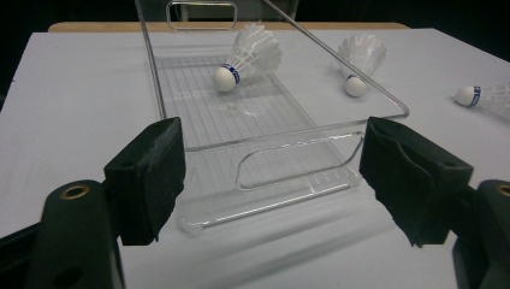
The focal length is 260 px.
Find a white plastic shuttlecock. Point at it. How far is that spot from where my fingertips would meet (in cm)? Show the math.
Where the fingertips would meet: pixel (278, 149), depth ≈ 11.2 cm
White plastic shuttlecock: pixel (254, 59), depth ≈ 28.7 cm
Forward = object depth - fingertip depth = 28.7 - 11.2 = 17.5 cm
Right of the fingertips ≈ -1.1 cm
Down from the fingertips ≈ -9.6 cm
Total distance = sqrt(forward^2 + right^2 + down^2) = sqrt(17.5^2 + (-1.1)^2 + (-9.6)^2) = 20.0 cm
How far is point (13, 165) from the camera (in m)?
0.190
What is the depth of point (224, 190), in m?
0.197
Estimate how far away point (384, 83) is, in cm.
37.7
